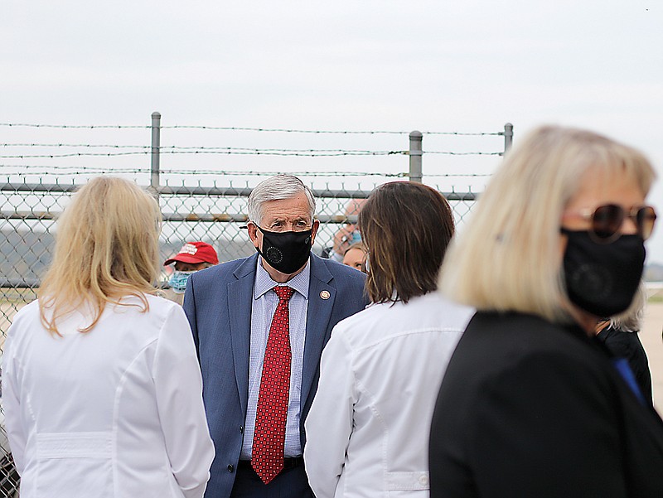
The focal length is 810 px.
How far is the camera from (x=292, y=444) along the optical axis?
313cm

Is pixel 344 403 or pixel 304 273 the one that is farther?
pixel 304 273

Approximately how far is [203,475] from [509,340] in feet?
4.99

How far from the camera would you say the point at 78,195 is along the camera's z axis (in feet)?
8.48

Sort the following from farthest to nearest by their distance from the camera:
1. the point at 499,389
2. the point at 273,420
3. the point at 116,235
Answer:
the point at 273,420
the point at 116,235
the point at 499,389

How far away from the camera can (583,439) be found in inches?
51.2

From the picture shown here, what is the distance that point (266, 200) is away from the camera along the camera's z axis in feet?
11.5

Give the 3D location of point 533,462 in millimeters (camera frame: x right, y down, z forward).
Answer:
(326, 345, 1314)

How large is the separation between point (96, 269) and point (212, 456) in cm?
72

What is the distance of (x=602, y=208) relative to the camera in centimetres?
143

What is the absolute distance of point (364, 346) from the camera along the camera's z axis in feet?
8.34

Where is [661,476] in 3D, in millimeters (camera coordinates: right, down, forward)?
(546, 376, 1346)

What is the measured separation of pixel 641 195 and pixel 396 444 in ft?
4.18

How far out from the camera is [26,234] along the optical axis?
4832mm

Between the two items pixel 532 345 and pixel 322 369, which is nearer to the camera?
pixel 532 345

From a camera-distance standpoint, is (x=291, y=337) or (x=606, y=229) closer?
(x=606, y=229)

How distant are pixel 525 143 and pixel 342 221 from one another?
328cm

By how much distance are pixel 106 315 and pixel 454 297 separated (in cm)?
131

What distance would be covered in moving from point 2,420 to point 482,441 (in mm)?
4398

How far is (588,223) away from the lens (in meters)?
1.42

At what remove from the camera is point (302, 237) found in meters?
3.46

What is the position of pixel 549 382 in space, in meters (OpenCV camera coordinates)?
(0.36, 0.22, 1.32)

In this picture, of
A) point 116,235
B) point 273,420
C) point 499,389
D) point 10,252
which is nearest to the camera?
point 499,389
